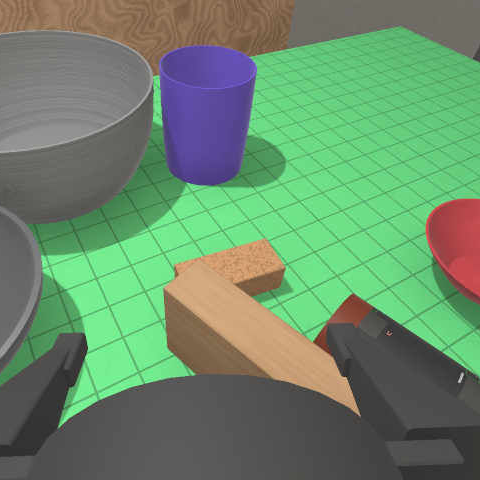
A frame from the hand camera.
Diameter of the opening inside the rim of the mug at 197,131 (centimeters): 8.6
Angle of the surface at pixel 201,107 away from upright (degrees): 0
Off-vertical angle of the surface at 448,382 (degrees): 87
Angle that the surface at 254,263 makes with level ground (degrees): 0
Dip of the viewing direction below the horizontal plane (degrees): 47
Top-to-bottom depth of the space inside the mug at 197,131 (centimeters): 10.3
